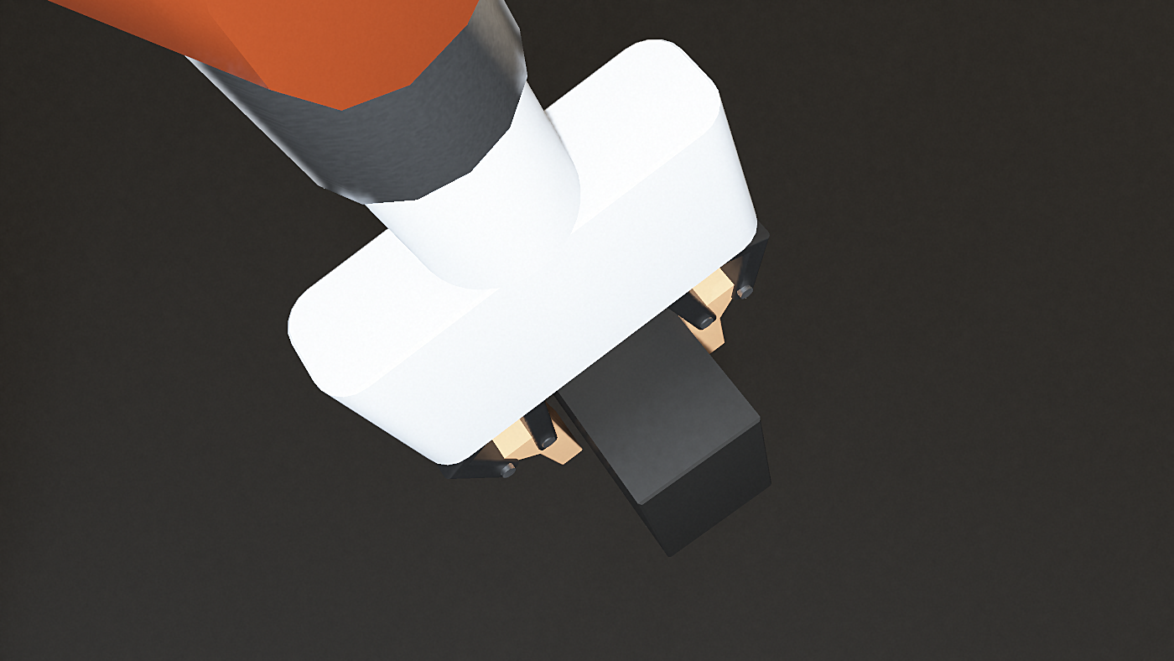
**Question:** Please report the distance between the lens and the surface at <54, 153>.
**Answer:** 112.7 centimetres

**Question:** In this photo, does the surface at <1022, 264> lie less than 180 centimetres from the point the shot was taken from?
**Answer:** yep

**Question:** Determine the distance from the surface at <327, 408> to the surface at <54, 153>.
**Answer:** 50.3 centimetres

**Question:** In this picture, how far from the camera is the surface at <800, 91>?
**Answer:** 160.6 centimetres

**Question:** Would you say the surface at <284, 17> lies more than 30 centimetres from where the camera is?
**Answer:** nope

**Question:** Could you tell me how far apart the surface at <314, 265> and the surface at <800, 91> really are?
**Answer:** 85.9 centimetres

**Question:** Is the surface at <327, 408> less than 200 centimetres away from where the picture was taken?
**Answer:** yep

